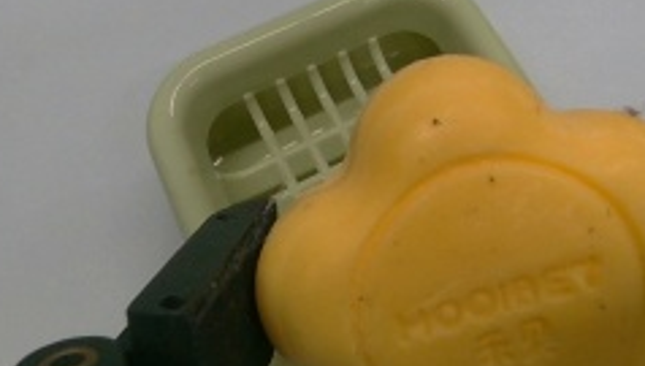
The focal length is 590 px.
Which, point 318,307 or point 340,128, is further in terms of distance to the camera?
point 340,128

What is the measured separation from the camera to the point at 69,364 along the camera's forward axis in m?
0.070

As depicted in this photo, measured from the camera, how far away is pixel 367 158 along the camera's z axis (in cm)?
7.4

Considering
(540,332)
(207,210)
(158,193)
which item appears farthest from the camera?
(158,193)

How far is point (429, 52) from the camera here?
6.13 inches

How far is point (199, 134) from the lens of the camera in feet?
0.480

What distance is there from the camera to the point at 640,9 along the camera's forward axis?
0.563 feet

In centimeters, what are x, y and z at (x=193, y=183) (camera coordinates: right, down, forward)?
(-2.8, 0.0, 13.5)

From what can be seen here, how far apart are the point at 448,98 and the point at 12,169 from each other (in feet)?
0.482

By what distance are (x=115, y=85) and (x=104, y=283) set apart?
0.058 metres

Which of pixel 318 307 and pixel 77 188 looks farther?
pixel 77 188

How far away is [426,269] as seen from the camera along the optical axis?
0.069 m

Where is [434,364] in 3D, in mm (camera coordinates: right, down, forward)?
(14, 22, 70)

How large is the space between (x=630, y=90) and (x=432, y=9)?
0.067 m

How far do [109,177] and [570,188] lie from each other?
5.42 inches

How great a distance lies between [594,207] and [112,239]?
0.439 ft

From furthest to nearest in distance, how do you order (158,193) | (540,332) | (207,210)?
(158,193), (207,210), (540,332)

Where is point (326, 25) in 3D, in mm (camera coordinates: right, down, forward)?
(2, -38, 147)

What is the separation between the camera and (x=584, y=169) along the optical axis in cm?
6.7

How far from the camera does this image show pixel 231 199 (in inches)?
5.87

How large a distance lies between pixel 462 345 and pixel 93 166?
134mm

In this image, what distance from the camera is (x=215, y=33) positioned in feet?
0.606

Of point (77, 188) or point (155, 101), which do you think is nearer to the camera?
point (155, 101)
